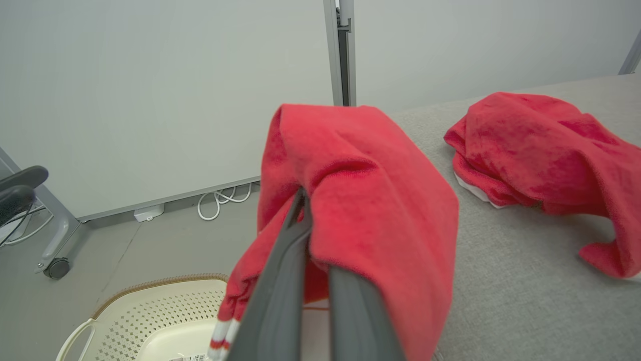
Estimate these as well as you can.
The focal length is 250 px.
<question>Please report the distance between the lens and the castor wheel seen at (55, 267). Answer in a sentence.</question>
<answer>Measured from the camera, the castor wheel seen at (55, 267) is 69.7 cm away.</answer>
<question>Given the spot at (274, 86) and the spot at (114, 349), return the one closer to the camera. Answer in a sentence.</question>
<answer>Depth-wise, of the spot at (274, 86) and the spot at (114, 349), the nearer is the spot at (114, 349).</answer>
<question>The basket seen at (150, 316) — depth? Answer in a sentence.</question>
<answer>From where the picture was taken, the basket seen at (150, 316) is about 51.2 cm away.</answer>
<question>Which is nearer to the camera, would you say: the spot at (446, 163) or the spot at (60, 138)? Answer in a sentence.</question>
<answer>Between the spot at (60, 138) and the spot at (446, 163), the nearer to the camera turns out to be the spot at (446, 163).</answer>
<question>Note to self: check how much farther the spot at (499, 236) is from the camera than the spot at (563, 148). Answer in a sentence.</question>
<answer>The spot at (499, 236) is farther from the camera than the spot at (563, 148) by 4.6 cm.</answer>
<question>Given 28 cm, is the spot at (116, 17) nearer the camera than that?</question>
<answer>no</answer>
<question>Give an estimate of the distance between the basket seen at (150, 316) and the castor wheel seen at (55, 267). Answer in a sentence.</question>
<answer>Taking depth into account, the basket seen at (150, 316) and the castor wheel seen at (55, 267) are 47.2 cm apart.</answer>
